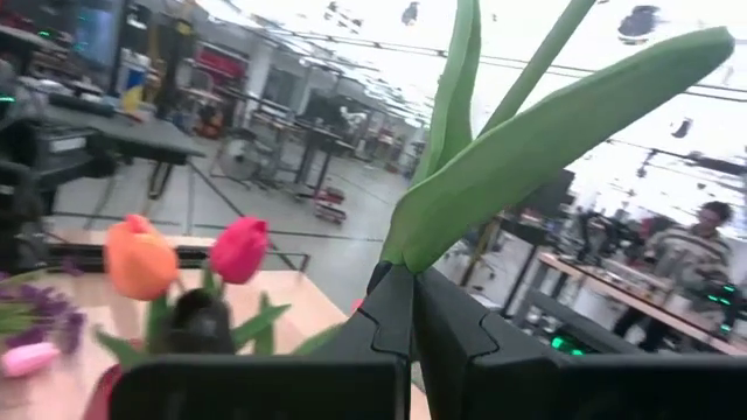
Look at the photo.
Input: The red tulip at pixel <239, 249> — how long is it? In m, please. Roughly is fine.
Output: 0.05
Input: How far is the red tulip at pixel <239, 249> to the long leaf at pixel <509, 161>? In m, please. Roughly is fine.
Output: 0.20
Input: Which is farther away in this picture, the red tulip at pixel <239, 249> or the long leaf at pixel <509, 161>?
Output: red tulip
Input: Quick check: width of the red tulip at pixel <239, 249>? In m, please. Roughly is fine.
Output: 0.03
